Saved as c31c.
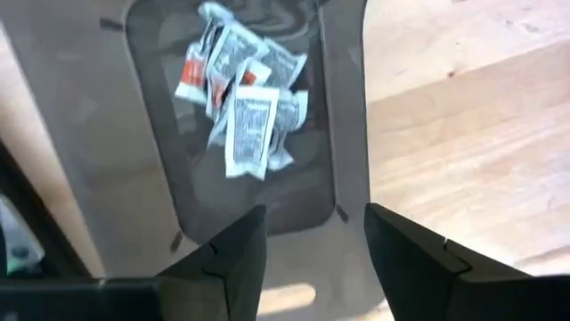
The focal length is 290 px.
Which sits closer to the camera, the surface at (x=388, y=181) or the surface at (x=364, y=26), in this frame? The surface at (x=364, y=26), I think.
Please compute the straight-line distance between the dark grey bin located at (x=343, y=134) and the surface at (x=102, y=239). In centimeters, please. Roughly 19.5 centimetres.
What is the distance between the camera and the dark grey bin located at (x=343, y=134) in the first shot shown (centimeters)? 20.7 centimetres or so.
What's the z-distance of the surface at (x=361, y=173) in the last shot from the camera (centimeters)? It's about 21.9 centimetres away.
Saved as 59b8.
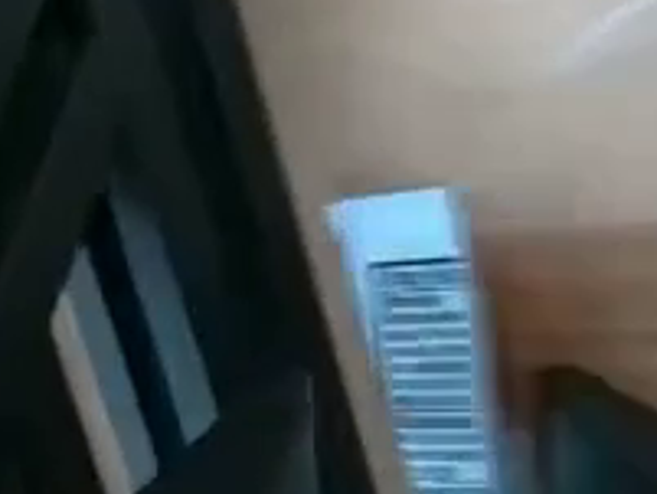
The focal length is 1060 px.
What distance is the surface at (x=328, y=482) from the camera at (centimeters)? Depth: 11.3 centimetres.
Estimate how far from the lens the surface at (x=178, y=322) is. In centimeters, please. Somewhere near 10.7 centimetres.
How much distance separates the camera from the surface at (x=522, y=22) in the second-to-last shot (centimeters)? 19.7 centimetres, roughly.
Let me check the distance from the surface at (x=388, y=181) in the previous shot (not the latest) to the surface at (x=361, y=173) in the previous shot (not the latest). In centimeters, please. About 2.4 centimetres.
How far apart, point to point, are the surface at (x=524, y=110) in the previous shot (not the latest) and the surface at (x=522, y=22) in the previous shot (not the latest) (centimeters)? I get 6.3 centimetres.
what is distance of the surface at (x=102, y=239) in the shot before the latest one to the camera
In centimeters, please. It's roughly 21.4 centimetres from the lens.
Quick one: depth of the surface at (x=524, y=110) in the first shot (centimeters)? Depth: 21.9 centimetres.
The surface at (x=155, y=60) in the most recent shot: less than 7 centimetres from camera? no
